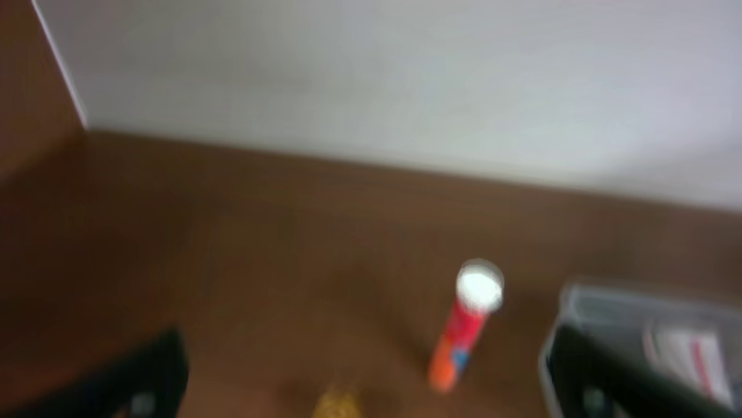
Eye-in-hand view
How far apart are the fingertips and the white cap near (x=480, y=282)?
(a) 20.2 cm
(b) 40.6 cm
(c) 5.0 cm
(d) 10.1 cm
a
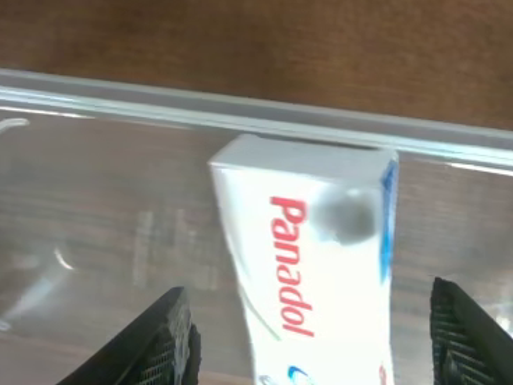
How far apart are the fingertips and the container near (x=34, y=215)?
(a) 17.0 cm
(b) 10.9 cm
(c) 26.3 cm
a
